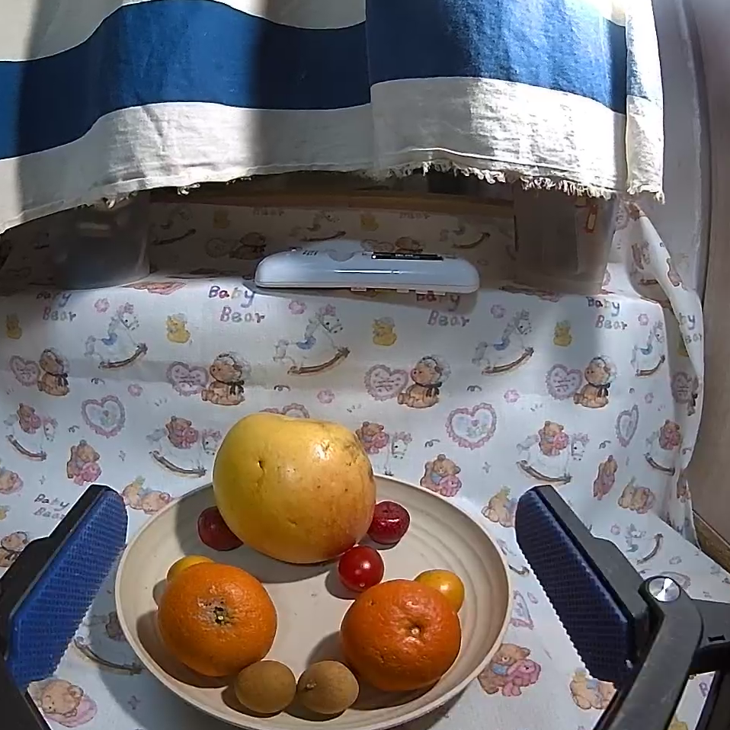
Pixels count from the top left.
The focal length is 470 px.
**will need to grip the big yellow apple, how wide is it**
about 85 mm

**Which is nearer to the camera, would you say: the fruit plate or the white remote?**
the fruit plate

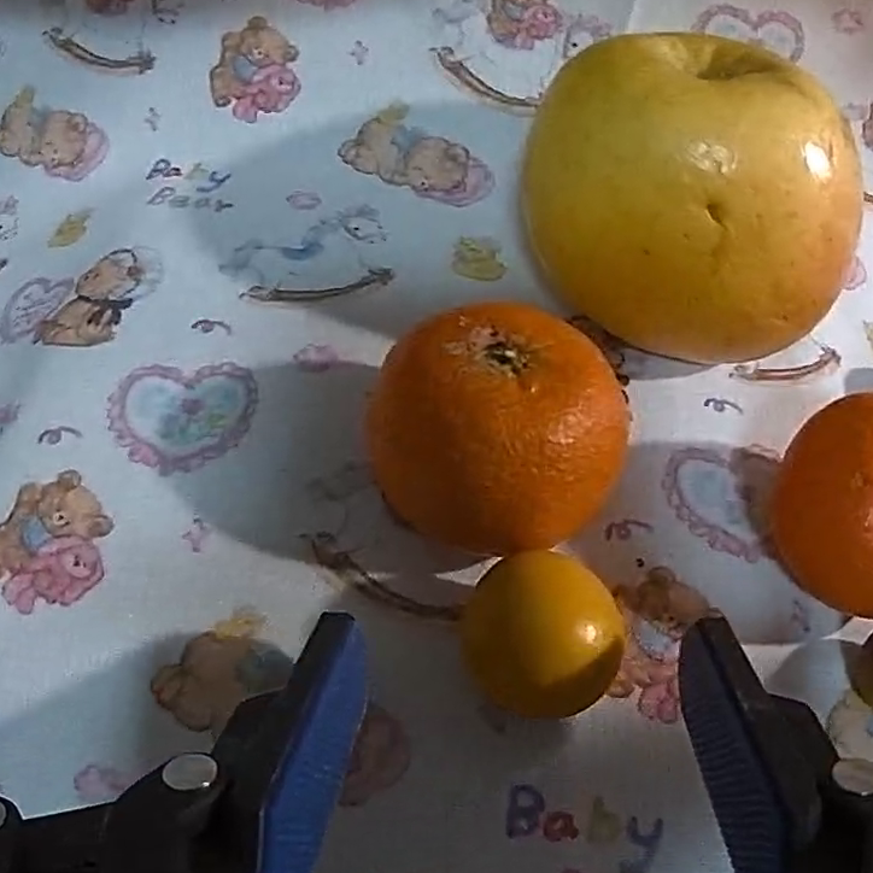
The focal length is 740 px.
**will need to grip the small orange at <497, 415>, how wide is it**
about 47 mm

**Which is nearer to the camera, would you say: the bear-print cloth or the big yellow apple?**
the big yellow apple

